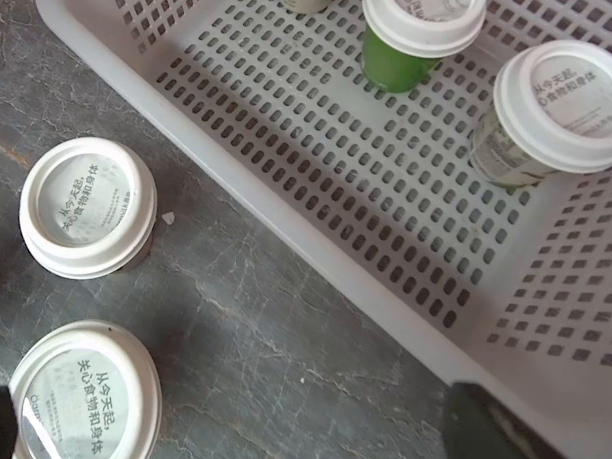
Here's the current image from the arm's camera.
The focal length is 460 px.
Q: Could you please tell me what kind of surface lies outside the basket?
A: A dark grey, stone-like surface
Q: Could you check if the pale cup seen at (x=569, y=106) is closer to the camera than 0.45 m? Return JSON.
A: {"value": true}
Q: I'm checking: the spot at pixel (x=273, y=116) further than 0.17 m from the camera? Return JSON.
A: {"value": true}
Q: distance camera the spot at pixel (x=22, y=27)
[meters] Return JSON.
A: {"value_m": 0.325}
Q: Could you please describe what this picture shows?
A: Several small lidded cups with Chinese text on their lids are shown, some inside a perforated plastic basket and others on a dark grey surface beside it.
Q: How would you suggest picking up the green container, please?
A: Grip its sides gently, keeping it upright
